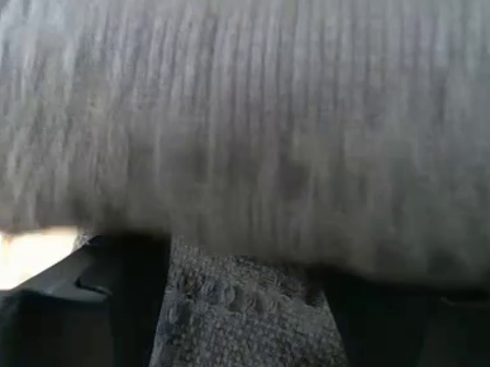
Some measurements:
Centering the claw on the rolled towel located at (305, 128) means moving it 4 millimetres right and 37 millimetres up.
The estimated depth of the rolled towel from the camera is 59 millimetres.
